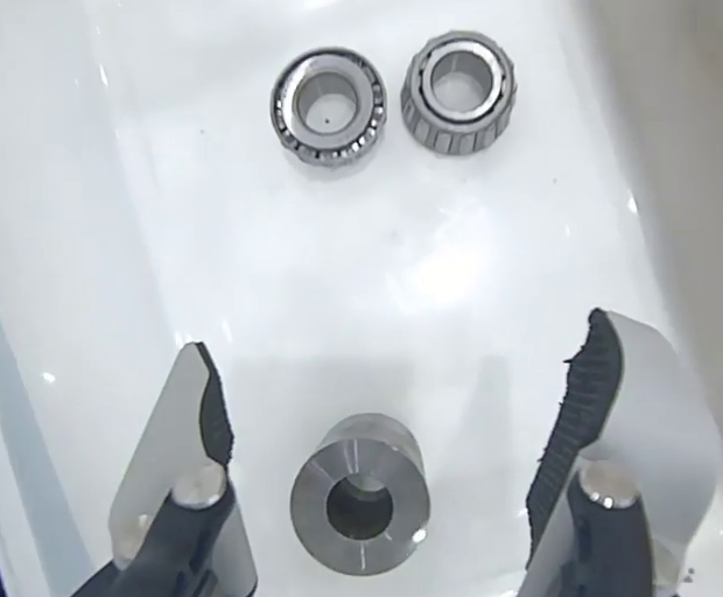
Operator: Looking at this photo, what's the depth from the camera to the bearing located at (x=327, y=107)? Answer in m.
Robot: I'd estimate 0.196 m.
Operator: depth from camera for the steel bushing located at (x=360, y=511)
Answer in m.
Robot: Its depth is about 0.148 m.
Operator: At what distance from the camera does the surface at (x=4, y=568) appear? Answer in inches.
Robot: 4.0 in or so.
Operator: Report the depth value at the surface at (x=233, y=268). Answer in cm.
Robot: About 20.1 cm from the camera.
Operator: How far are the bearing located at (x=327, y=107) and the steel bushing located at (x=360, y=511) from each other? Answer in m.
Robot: It comes to 0.133 m.
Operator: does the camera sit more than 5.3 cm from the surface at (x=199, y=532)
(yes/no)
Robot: Yes.
